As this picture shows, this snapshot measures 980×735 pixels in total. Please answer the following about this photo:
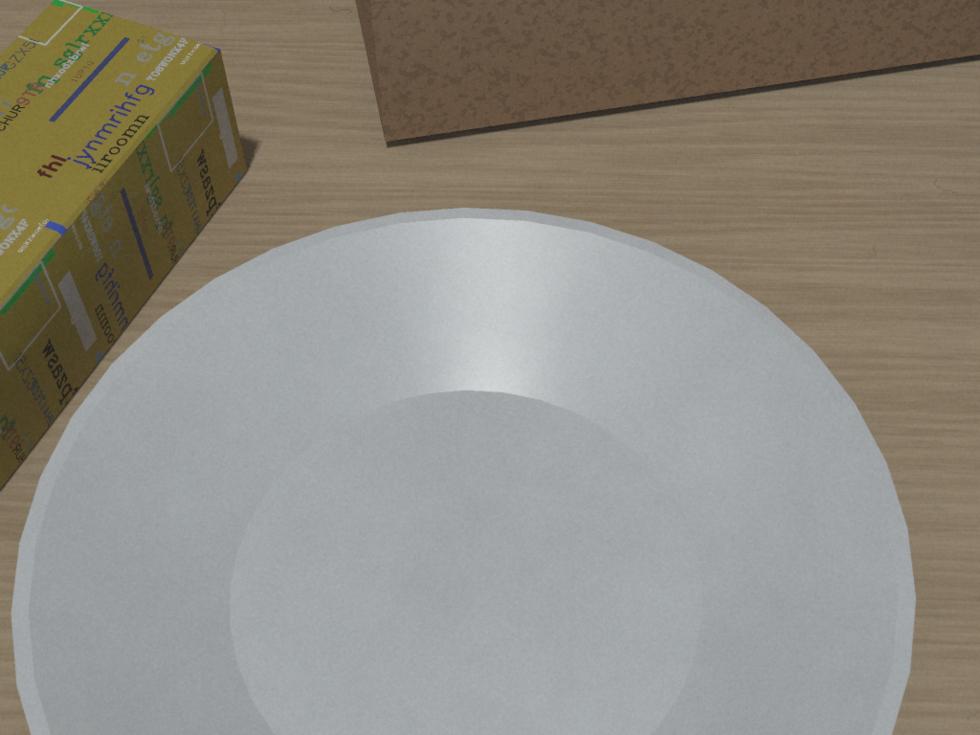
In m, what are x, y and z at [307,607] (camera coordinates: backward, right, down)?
(-0.260, -0.035, 0.046)

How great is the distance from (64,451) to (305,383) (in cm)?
5.1

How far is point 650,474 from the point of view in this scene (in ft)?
0.906

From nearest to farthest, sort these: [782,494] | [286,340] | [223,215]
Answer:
[782,494] < [286,340] < [223,215]

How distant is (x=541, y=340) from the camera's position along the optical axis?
0.950 feet

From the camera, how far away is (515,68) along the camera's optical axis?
1.063 feet

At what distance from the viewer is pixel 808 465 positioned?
0.859ft

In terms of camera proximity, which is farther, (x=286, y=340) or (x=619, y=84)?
(x=619, y=84)

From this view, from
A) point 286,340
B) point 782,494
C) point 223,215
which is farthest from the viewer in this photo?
point 223,215

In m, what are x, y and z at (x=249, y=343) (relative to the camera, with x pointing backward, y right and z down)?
(-0.282, -0.050, -0.005)

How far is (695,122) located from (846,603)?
0.469ft

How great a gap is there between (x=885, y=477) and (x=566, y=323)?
0.074 meters

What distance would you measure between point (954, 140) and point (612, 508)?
13.9cm

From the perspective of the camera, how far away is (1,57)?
0.300 m

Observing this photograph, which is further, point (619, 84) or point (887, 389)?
point (619, 84)

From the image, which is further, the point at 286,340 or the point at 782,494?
the point at 286,340

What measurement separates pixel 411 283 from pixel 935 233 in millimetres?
125

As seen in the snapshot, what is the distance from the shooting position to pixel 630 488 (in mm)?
274

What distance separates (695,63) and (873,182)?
52mm

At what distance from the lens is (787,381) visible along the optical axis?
27.0cm

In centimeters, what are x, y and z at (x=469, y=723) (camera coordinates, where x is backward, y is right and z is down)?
(-24.6, -0.4, 6.4)

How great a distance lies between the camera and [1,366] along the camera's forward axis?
0.873ft

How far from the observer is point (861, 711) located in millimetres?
228
